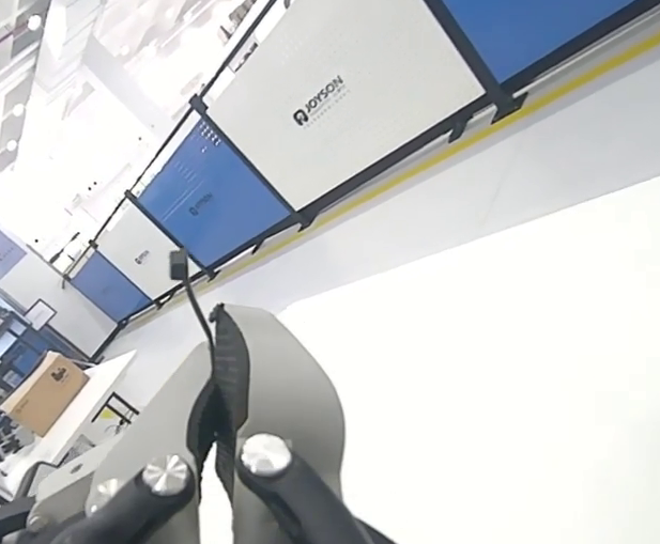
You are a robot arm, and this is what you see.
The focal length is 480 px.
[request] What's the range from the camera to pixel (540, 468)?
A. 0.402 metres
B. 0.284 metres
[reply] B
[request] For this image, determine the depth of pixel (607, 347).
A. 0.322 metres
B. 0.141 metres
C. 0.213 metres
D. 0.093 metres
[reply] A
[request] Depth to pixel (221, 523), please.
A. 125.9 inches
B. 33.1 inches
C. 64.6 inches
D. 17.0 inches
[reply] D
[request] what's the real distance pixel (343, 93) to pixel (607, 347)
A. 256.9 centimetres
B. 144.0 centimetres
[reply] A
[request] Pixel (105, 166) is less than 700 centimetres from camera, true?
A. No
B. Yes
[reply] B
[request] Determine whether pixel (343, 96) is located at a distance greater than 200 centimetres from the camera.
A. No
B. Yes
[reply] B
